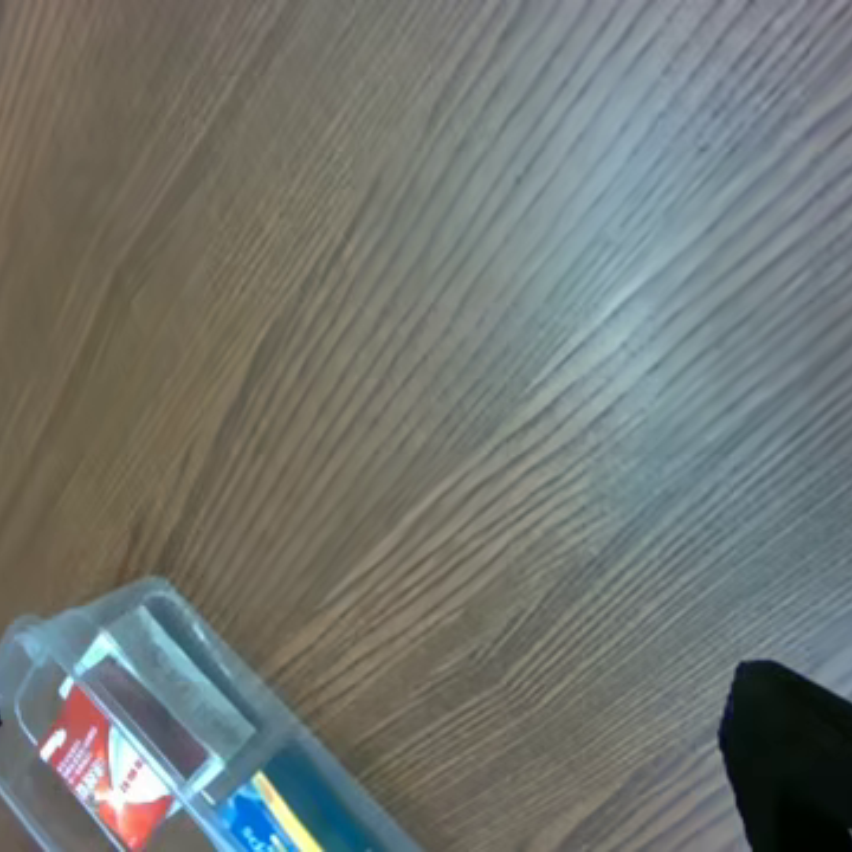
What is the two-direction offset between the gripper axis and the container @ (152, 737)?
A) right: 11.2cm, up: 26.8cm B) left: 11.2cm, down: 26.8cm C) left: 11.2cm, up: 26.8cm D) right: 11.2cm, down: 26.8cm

B) left: 11.2cm, down: 26.8cm

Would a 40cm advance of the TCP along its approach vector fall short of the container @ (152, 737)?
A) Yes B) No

B) No

